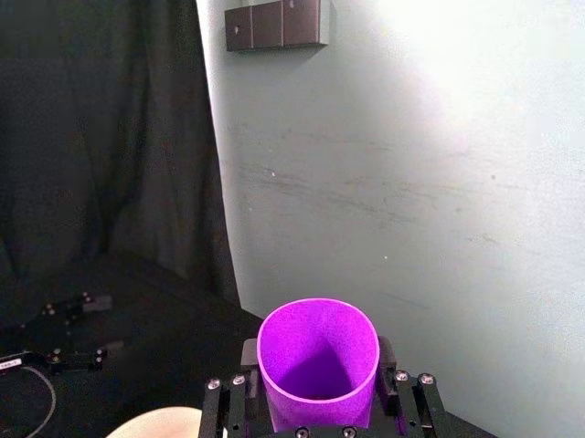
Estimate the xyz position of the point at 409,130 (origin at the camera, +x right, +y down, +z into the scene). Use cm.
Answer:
(22.2, -16.8, 67.9)

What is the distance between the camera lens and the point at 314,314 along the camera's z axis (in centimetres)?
16.6

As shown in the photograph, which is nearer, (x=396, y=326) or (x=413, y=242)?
(x=413, y=242)

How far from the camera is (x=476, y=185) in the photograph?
63.2cm

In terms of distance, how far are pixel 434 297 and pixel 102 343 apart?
2.046 feet

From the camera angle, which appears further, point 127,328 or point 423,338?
point 423,338

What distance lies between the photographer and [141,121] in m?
0.870

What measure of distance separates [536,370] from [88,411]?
0.746m

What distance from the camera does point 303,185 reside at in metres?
0.867

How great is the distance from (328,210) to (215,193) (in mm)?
300

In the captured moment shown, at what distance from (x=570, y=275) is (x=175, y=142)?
2.870 ft

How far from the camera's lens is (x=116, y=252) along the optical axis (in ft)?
2.927

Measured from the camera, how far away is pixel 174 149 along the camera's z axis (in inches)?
36.34

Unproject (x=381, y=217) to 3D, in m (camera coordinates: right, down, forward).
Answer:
(0.190, -0.004, 0.764)

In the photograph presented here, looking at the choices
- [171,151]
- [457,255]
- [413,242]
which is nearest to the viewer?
[457,255]

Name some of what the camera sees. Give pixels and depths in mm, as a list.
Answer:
- dark switch plate (279, 24): 749 mm
- cup (317, 361): 172 mm
- dark curtain (100, 136): 819 mm

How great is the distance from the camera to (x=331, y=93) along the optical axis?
75.7cm

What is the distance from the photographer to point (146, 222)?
37.42 inches
